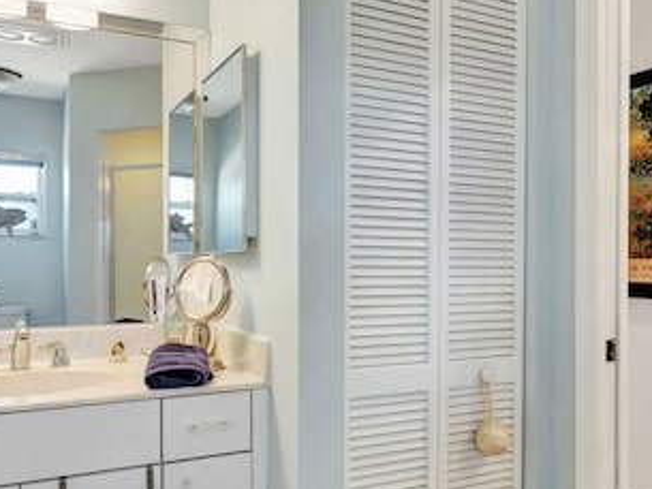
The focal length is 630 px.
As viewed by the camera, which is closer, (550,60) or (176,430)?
(176,430)

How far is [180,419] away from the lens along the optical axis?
164 centimetres

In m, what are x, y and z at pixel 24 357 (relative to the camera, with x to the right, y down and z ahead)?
(-0.92, 0.35, 1.95)

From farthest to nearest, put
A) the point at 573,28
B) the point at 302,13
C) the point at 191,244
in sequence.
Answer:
the point at 191,244 > the point at 573,28 > the point at 302,13

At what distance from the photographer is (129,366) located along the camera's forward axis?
2030mm

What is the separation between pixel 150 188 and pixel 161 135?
195 millimetres

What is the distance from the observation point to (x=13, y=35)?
6.64 feet

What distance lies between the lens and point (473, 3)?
185 centimetres

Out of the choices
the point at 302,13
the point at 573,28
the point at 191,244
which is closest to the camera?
the point at 302,13

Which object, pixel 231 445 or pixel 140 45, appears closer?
pixel 231 445

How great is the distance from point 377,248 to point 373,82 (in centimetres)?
45

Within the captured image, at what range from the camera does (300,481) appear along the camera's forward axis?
158cm

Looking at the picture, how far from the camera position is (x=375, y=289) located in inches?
67.2

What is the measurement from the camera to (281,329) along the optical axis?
1673 mm

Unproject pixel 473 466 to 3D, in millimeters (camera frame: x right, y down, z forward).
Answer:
(431, 648, 1847)

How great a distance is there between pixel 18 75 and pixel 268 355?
123cm

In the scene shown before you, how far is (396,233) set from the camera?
1.74m

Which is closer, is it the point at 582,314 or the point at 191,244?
the point at 582,314

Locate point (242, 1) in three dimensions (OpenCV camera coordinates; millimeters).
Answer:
(-256, -751, 1943)

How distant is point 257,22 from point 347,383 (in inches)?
41.5

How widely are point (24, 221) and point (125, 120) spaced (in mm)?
475

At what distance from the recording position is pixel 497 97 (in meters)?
1.89

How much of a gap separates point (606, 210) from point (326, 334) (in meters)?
0.89
